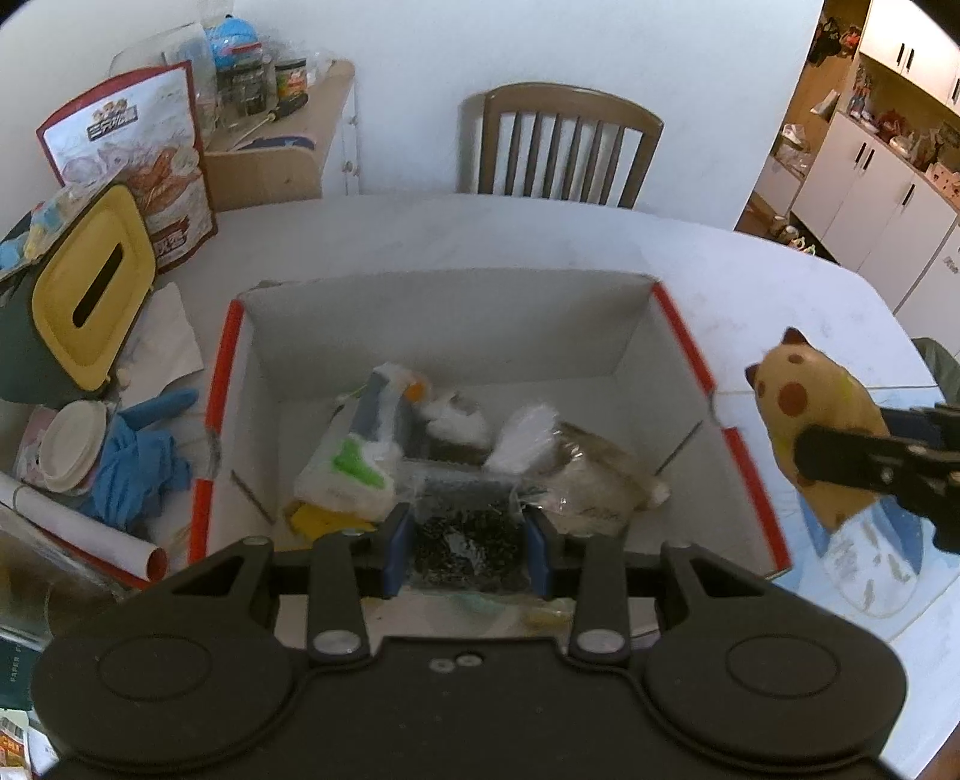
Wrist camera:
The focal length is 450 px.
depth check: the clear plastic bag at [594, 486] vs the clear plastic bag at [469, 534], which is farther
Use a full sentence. Between the clear plastic bag at [594, 486] and the clear plastic bag at [469, 534], the more distant from the lens is the clear plastic bag at [594, 486].
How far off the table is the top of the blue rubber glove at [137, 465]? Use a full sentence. The top of the blue rubber glove at [137, 465] is 3.4cm above the table.
